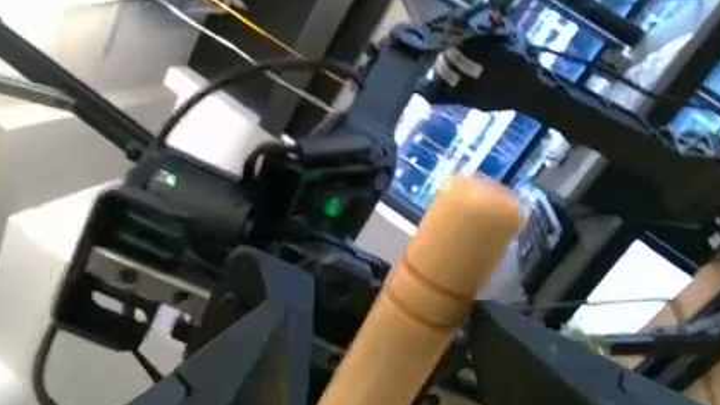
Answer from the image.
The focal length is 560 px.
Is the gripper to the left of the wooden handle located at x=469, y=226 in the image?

yes

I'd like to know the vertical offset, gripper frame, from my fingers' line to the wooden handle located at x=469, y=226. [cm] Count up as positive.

2.0

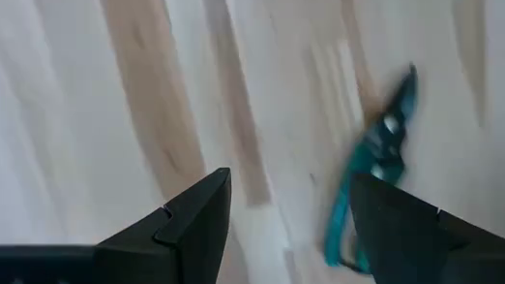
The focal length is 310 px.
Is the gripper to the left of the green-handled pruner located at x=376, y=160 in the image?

yes

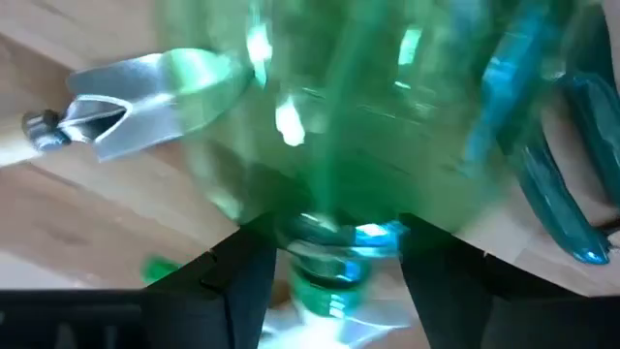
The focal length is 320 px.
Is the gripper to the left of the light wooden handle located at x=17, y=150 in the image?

no

